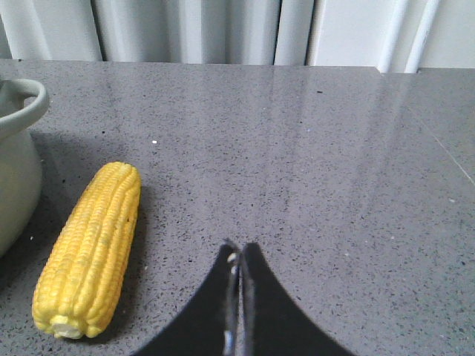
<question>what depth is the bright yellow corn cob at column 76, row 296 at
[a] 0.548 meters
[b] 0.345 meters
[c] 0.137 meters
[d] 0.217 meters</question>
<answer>d</answer>
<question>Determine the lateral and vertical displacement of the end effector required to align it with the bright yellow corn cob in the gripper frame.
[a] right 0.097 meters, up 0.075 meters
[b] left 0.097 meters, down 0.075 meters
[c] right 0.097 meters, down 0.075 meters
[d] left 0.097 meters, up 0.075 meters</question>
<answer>b</answer>
